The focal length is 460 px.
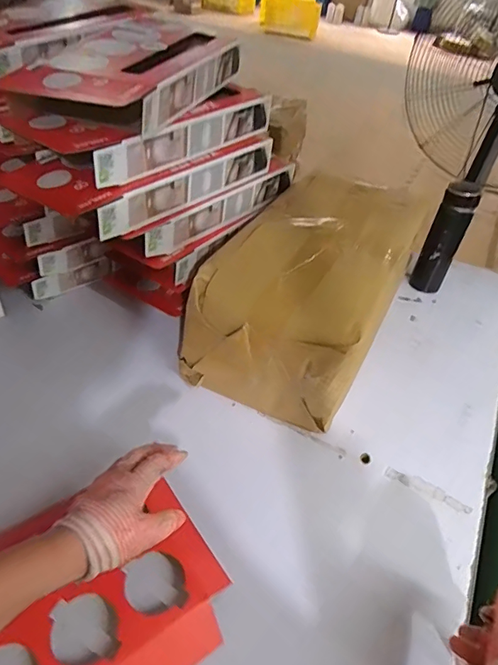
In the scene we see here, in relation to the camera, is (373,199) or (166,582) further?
(373,199)

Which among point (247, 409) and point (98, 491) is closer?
point (98, 491)

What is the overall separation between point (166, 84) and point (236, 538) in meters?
0.564

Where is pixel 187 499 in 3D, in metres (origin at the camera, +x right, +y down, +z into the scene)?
(-0.078, 0.212, 0.578)

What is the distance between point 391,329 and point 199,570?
576 millimetres

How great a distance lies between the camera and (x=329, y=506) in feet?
2.018

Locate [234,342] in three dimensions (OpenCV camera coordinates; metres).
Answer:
(-0.021, 0.014, 0.640)

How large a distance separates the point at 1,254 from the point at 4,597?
26.04 inches

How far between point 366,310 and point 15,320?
2.110 feet

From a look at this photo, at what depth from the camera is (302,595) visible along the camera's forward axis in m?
0.525

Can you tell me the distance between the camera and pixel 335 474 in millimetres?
653

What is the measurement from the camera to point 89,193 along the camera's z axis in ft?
1.956

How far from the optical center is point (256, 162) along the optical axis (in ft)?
2.533

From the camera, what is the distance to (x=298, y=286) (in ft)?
2.014

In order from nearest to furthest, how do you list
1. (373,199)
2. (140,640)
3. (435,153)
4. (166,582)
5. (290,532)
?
(140,640) < (166,582) < (290,532) < (373,199) < (435,153)

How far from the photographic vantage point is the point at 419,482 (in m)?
0.652

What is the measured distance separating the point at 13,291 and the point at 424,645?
81.3cm

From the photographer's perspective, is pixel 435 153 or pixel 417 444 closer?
pixel 417 444

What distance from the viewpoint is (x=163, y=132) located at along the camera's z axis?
60.6cm

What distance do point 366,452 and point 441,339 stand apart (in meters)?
0.336

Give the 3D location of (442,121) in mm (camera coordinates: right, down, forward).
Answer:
(675, -732, 1589)

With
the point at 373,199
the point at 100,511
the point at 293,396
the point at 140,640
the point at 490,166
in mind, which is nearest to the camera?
the point at 100,511

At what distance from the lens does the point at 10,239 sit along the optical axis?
0.827m
